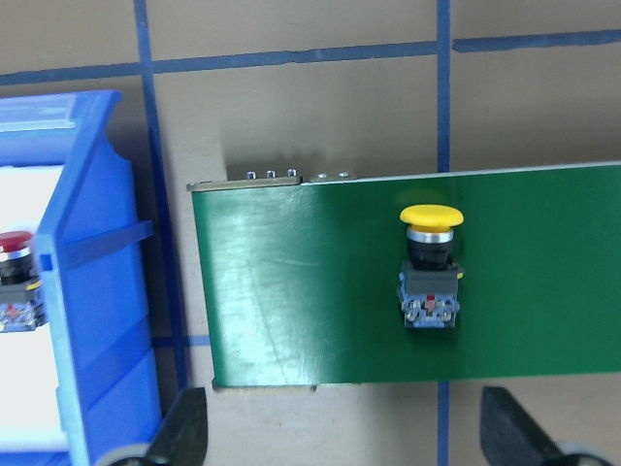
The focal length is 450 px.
(1) The yellow button, length end to end?
Solution: 41 mm
(2) Tell me the width of the yellow button in the real world.
Solution: 19 mm
(3) Checking: how far is the yellow button from my camera right now?
Solution: 297 mm
